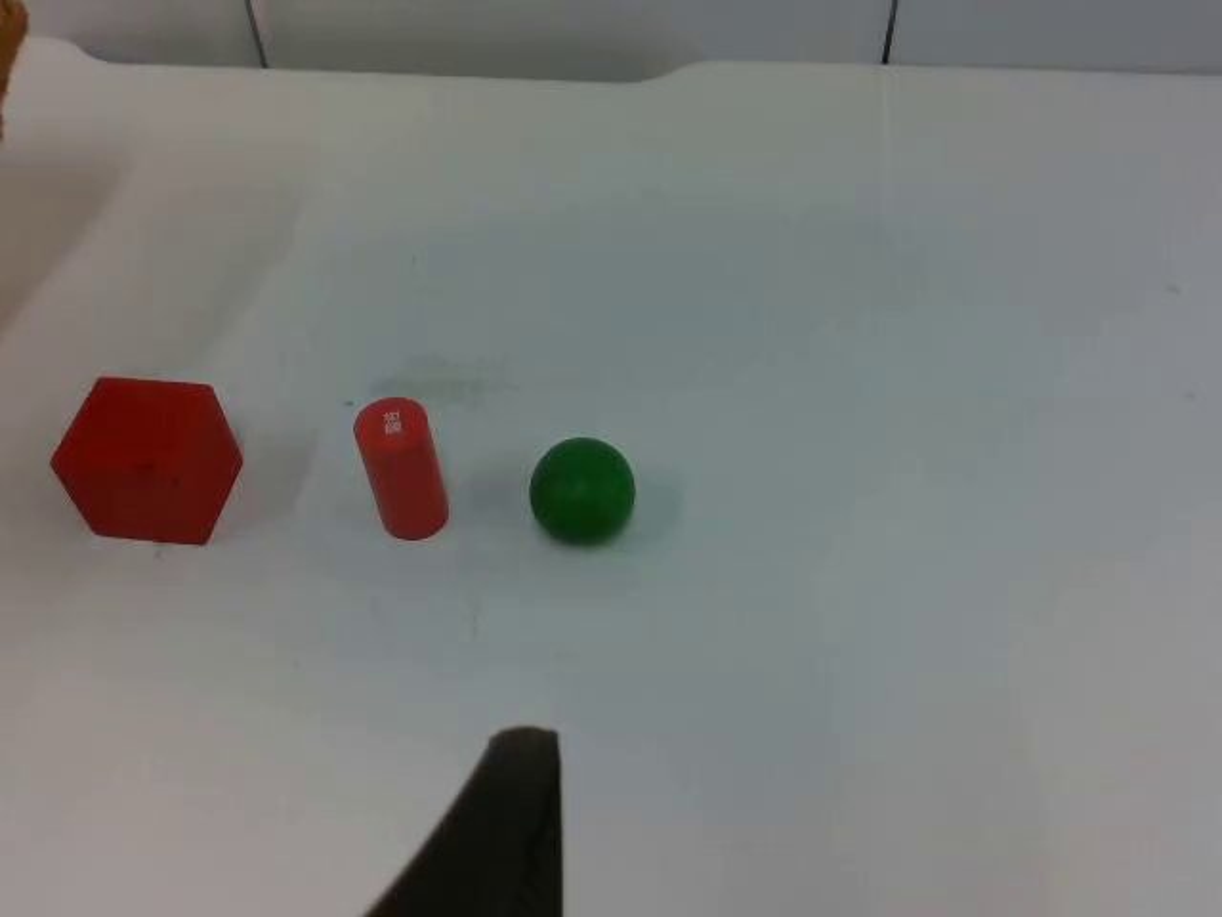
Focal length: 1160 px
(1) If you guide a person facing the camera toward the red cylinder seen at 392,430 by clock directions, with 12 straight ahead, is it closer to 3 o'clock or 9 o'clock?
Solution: 3 o'clock
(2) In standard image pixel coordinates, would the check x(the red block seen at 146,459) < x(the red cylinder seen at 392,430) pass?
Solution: yes
